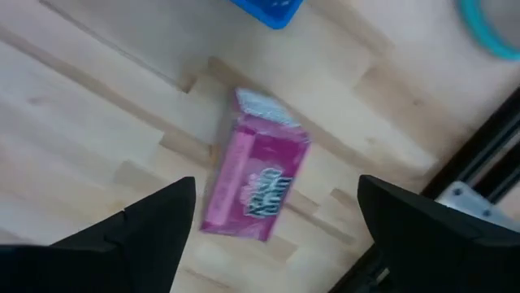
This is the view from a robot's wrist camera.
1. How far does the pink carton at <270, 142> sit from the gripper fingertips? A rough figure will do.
Close to 3 centimetres.
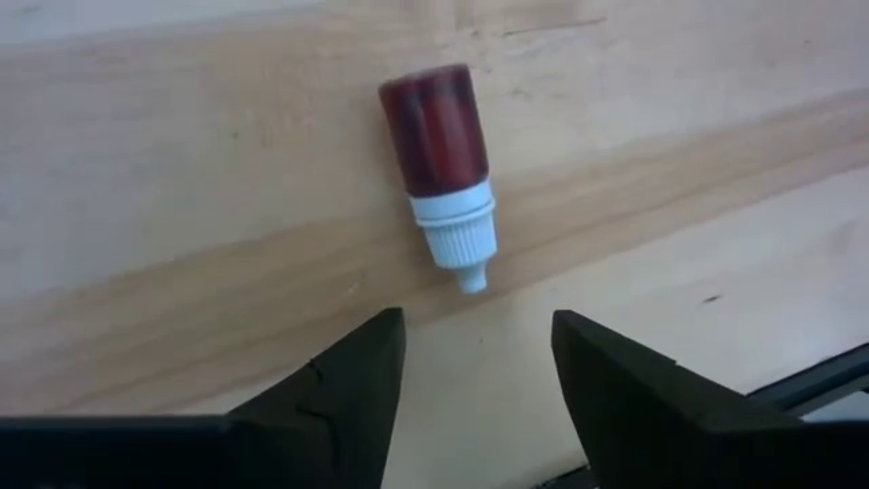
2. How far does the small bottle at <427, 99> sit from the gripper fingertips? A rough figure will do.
Close to 6 centimetres.
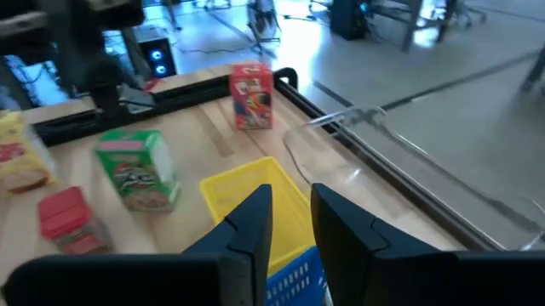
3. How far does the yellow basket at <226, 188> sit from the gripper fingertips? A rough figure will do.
Close to 29 centimetres.
